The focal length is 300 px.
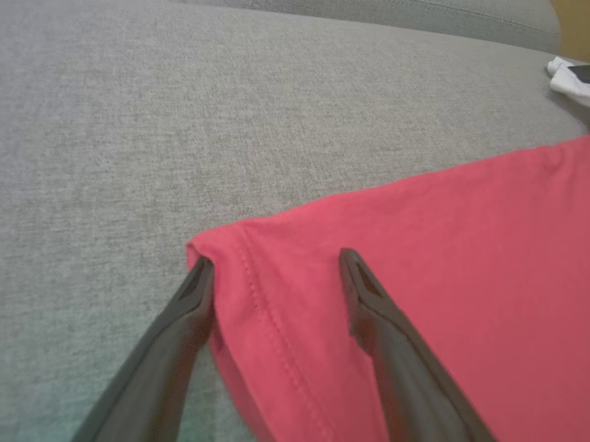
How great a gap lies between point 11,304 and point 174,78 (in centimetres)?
11.1

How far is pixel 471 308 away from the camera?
0.117 metres

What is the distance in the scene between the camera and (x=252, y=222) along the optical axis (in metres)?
0.108

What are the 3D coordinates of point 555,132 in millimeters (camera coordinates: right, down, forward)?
(179, -61, 212)

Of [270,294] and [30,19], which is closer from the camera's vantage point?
[270,294]

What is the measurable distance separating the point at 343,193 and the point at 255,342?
0.231 feet

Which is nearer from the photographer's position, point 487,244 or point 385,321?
point 385,321

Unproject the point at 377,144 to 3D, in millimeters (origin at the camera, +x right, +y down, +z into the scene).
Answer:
(40, -37, 150)

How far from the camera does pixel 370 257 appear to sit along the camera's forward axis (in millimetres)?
117

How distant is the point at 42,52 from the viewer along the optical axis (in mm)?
128

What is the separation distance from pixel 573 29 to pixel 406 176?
64.1 cm

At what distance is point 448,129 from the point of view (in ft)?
0.573

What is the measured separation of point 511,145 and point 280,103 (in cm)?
14.4

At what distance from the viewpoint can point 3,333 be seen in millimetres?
74

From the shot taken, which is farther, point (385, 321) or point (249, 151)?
point (249, 151)

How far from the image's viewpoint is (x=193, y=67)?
0.145 m

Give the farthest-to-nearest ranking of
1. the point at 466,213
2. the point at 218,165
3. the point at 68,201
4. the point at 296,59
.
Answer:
the point at 296,59 > the point at 466,213 > the point at 218,165 > the point at 68,201

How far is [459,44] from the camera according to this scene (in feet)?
0.831

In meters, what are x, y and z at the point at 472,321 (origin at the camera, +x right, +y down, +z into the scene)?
(0.067, 0.038, 0.114)

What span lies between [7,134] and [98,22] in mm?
83

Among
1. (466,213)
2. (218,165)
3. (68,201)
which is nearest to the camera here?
(68,201)

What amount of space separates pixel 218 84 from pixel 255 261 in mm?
92

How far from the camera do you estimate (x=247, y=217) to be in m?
0.111
